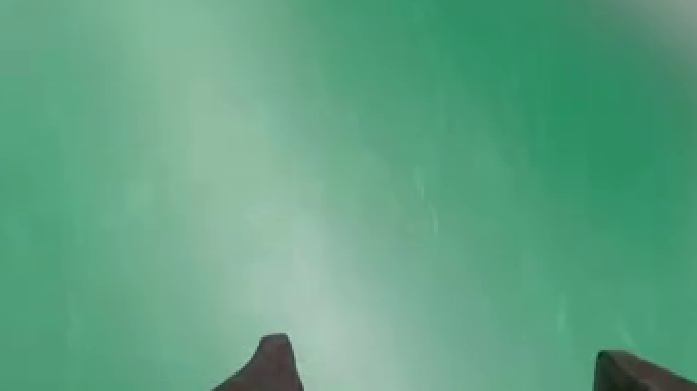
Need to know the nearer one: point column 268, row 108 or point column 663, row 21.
point column 268, row 108
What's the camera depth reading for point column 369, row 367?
~215 mm
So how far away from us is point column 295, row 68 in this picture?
~255 mm
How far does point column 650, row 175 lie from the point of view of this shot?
~270 mm
